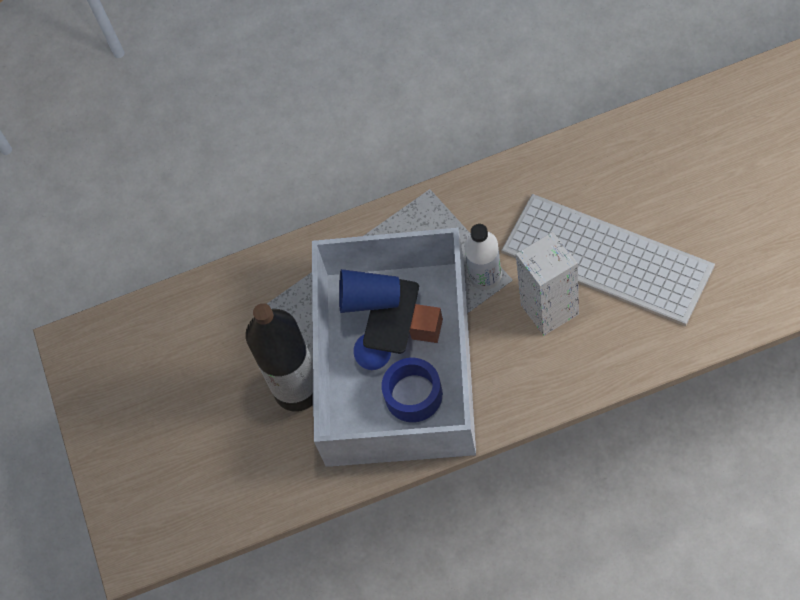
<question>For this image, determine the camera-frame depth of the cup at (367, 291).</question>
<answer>2.53 metres from the camera.</answer>
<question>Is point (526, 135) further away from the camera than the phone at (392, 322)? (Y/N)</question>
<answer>Y</answer>
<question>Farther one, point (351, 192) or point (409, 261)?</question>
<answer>Point (351, 192), by depth.</answer>
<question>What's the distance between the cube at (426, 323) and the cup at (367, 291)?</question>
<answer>About 0.13 metres, straight-line.</answer>
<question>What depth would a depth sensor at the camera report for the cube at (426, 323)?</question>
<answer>Its depth is about 2.58 metres.</answer>
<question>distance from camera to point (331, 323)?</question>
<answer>2.65 metres, roughly.</answer>
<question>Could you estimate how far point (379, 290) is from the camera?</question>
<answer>2.53 metres from the camera.</answer>
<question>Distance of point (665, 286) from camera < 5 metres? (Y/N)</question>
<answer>Y</answer>
